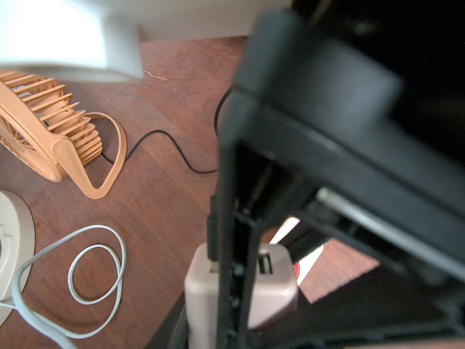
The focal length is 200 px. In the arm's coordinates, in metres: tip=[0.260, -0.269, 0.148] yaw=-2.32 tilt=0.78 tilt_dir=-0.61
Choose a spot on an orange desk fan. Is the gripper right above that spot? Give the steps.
Orange desk fan: at (21, 106)
Spot straight below the gripper: (243, 289)
Gap right in the picture ~ -0.216 m
Gap up in the picture ~ 0.139 m
Picture right, in the arm's axes = (cos(yaw), sin(yaw)) = (cos(-2.32), sin(-2.32)) = (-0.681, -0.732)
Picture up, in the arm's axes = (-sin(yaw), cos(yaw)) = (0.732, -0.681)
Move = gap right * picture right + gap up * picture up = -0.216 * (-0.681, -0.732) + 0.139 * (0.732, -0.681) = (0.249, 0.063) m
Target = tip + move = (0.260, -0.269) + (0.249, 0.063) = (0.509, -0.206) m
Distance to move = sqrt(0.249**2 + 0.063**2) = 0.257 m
Lined up (within 0.02 m)? 0.257 >= 0.02, so no
